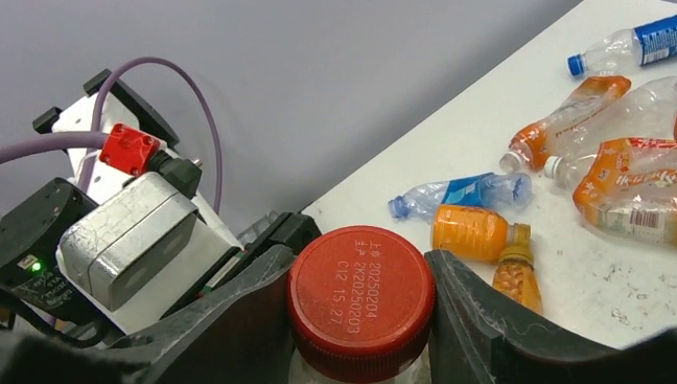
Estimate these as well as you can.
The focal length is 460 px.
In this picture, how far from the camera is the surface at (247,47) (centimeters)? That's 66.8 cm.
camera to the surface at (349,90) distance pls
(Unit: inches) I'd say 30.3 in.
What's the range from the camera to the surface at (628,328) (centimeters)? The surface at (628,328) sits about 44.3 cm away.
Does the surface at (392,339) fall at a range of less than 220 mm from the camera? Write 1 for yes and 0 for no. 1
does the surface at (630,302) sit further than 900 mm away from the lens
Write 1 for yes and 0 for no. 0
